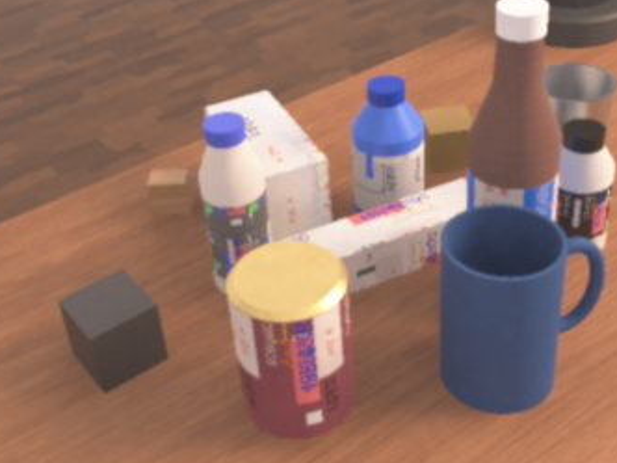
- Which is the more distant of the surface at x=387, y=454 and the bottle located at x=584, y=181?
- the bottle located at x=584, y=181
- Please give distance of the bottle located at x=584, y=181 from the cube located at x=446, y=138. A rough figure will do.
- 15 centimetres
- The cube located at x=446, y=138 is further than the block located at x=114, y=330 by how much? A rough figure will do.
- 19 centimetres
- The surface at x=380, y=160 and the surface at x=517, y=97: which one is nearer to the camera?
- the surface at x=517, y=97
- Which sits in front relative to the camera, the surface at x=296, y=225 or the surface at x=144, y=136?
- the surface at x=296, y=225
